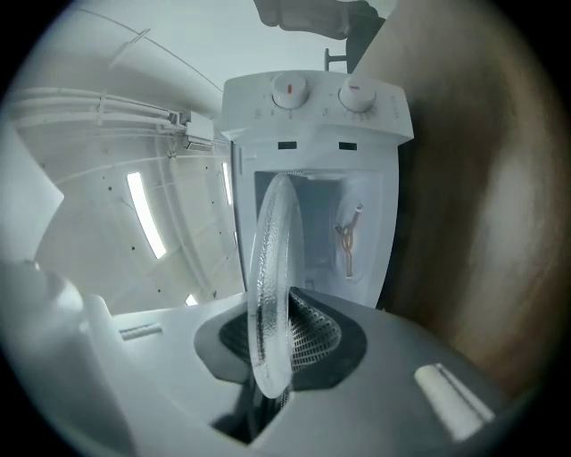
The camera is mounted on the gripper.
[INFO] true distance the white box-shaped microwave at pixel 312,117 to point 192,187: 389 centimetres
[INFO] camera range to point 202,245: 353 centimetres
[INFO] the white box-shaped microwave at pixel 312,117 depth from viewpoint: 12 centimetres
